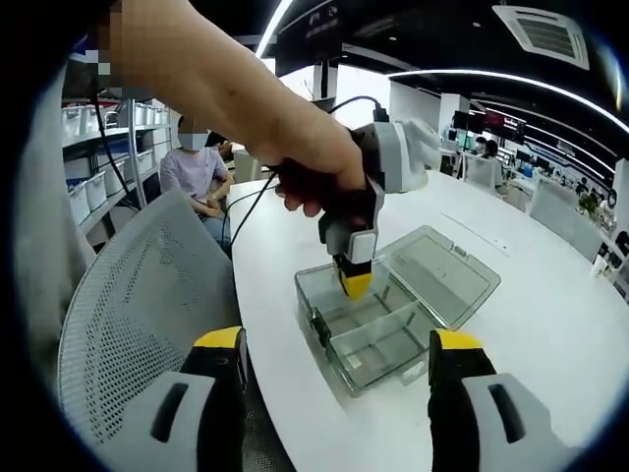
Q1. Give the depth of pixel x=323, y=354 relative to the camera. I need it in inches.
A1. 8.3 in

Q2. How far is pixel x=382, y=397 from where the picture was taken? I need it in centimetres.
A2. 16.3 cm

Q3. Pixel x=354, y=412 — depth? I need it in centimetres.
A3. 15.0 cm

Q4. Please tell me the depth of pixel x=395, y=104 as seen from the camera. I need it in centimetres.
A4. 402.7 cm

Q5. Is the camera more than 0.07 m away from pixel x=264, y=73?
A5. yep

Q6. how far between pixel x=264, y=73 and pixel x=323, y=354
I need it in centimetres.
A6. 27.1 cm

